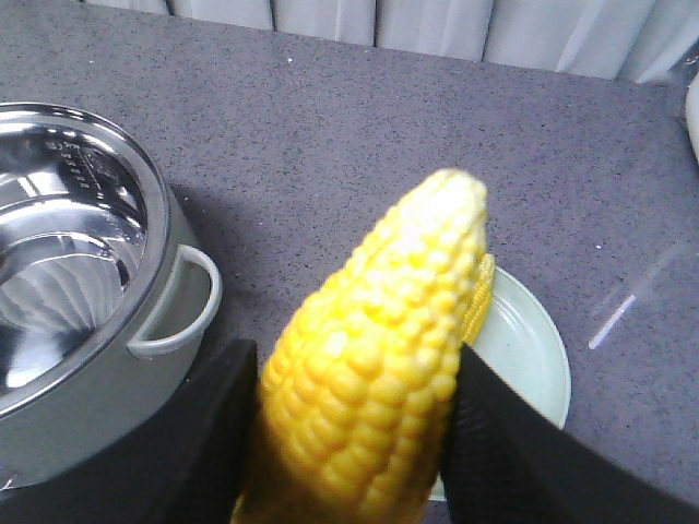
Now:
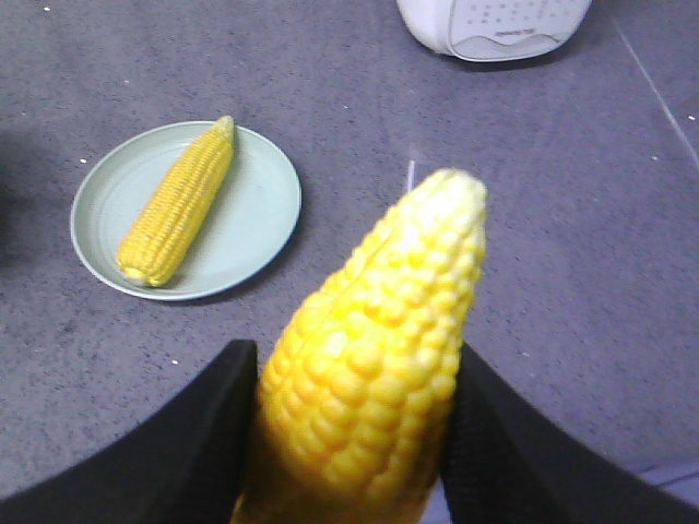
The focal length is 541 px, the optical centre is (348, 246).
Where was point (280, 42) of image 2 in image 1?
[541, 153]
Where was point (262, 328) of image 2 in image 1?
out of view
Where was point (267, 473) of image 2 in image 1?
on the gripper
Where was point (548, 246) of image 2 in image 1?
out of view
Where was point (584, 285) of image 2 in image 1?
out of view
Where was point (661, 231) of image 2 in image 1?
out of view
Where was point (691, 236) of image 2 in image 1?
out of view
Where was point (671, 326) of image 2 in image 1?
out of view
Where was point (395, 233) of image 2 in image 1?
moved
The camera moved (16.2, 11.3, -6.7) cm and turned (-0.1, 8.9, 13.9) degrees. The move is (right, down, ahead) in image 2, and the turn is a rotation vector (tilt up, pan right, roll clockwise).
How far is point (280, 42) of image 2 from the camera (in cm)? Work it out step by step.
Same point in image 1: (541, 153)
Lens distortion: small
With the camera's turn undone = (541, 153) rotated by (0.1, -8.9, -13.9) degrees = (425, 123)
Shift in x = 425 - 280 = 145 px
Pixels from centre = 425 - 348 = 77 px
Depth = (focal length * move right - pixels from centre * move ahead) / shift = (541 * 16.2 - 77 * (-6.7)) / 145 = (8764.2 - (-515.9)) / 145 = 9280.1 / 145 = 64.0 cm
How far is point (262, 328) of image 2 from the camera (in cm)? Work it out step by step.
Same point in image 1: out of view, so can't triangulate
Depth by eye ~ 44.2 cm
